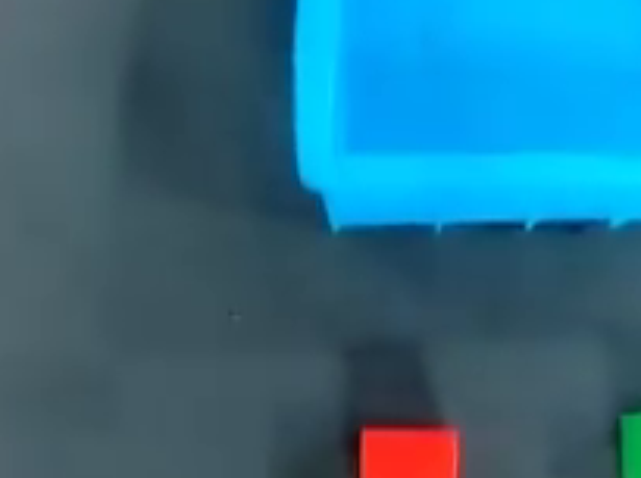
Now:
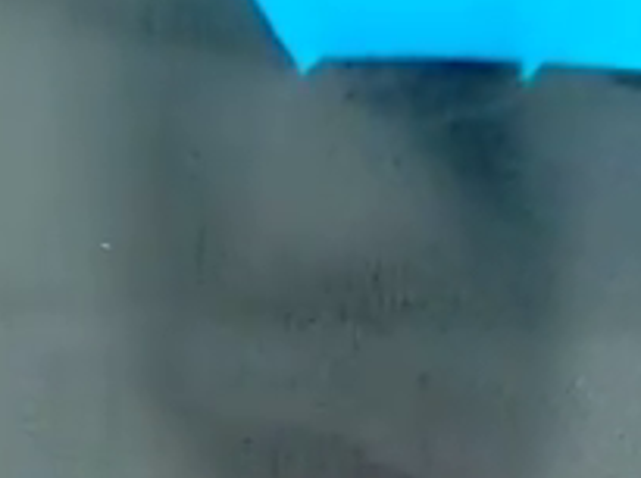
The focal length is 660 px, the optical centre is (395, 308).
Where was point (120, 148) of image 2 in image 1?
[243, 268]
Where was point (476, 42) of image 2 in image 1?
[414, 216]
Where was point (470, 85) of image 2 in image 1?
[412, 235]
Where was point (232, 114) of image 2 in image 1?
[300, 252]
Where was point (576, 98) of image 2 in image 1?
[462, 237]
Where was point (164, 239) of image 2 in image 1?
[269, 312]
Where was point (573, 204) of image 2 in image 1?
[463, 287]
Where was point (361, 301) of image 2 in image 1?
[367, 337]
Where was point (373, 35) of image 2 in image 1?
[368, 216]
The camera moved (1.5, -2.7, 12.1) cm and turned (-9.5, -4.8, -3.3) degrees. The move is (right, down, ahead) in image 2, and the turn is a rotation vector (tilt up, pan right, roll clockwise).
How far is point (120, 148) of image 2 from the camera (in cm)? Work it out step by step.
Match in image 1: (243, 268)
Lens distortion: too large to triangulate
Depth by eye ≈ 10.6 cm
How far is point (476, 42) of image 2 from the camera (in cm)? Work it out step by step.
Match in image 1: (414, 216)
Lens distortion: too large to triangulate
Depth by eye ≈ 9.4 cm
